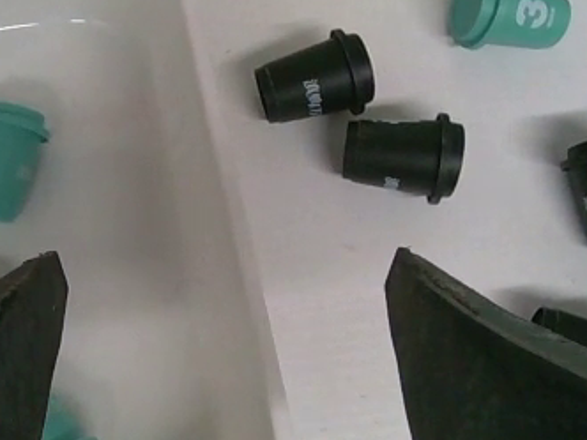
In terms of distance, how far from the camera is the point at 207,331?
0.266 meters

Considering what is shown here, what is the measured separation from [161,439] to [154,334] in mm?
38

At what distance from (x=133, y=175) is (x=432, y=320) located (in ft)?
0.601

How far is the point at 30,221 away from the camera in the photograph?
0.869ft

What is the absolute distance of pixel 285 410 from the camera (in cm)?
20.3

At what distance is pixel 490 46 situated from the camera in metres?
0.326

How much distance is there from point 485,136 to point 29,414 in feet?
0.806

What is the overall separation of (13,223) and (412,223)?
0.162 meters

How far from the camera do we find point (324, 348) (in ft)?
0.900

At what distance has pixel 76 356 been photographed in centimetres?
25.5

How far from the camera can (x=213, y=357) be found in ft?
0.867

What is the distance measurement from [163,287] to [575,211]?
0.175 meters

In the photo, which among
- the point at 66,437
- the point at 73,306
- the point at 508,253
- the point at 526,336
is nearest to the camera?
the point at 526,336

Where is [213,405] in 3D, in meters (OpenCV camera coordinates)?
(-0.030, 0.069, 0.259)

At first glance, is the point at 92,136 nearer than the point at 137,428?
No

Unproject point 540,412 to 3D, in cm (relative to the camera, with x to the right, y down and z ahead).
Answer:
(2.9, 2.3, 8.8)

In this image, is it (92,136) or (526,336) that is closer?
(526,336)

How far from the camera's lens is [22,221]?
26.4cm

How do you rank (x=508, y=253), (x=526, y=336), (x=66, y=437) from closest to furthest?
(x=526, y=336), (x=66, y=437), (x=508, y=253)

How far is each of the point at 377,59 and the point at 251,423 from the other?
6.72 inches

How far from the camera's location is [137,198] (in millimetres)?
276

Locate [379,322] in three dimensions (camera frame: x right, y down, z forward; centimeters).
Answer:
(3.2, 4.0, 28.1)

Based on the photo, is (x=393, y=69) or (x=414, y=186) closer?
(x=414, y=186)
